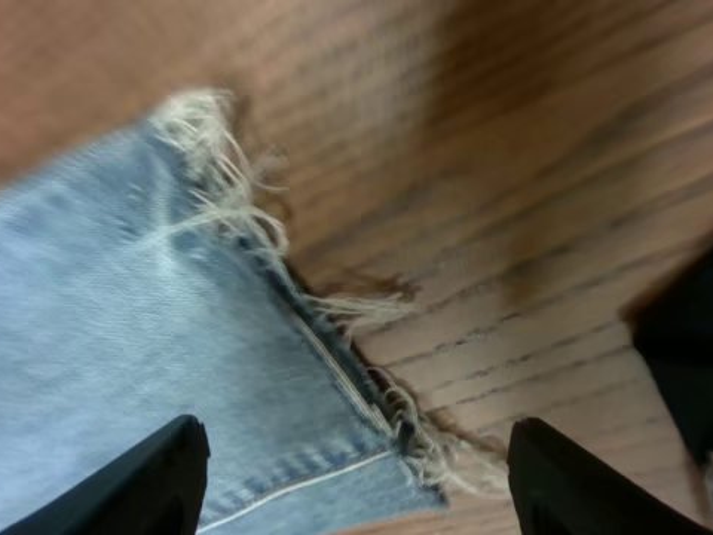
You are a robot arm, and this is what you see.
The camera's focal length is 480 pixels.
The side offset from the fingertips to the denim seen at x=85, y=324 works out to 8 centimeters left.
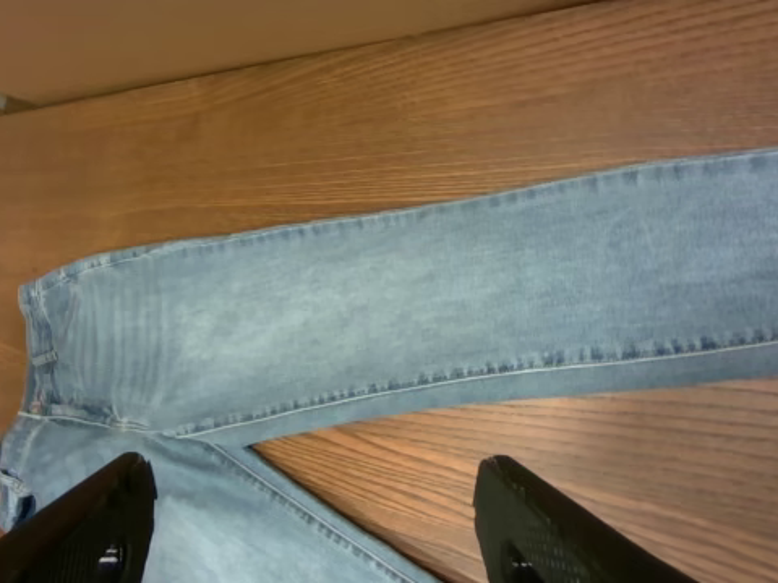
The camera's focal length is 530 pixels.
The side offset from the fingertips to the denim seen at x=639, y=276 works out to 23 centimeters right.
